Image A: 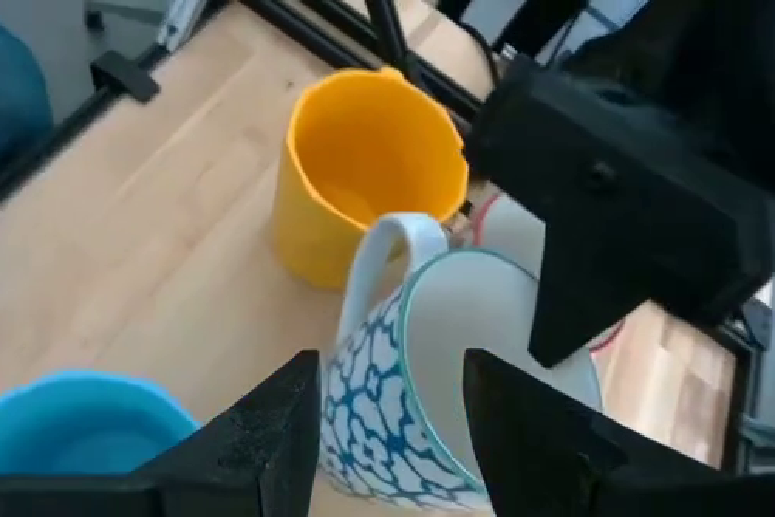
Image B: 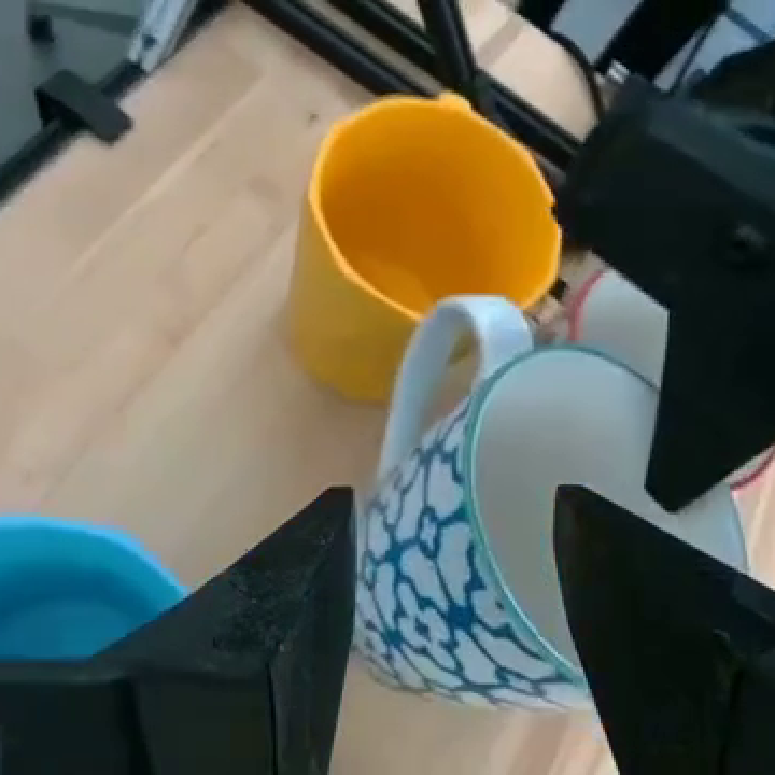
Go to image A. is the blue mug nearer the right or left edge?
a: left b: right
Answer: a
